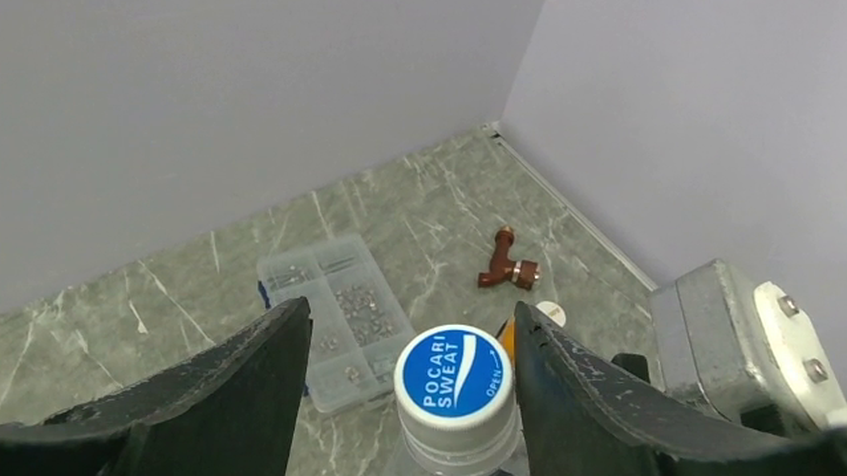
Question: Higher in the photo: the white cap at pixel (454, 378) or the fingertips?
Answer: the fingertips

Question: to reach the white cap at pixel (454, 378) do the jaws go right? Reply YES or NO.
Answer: YES

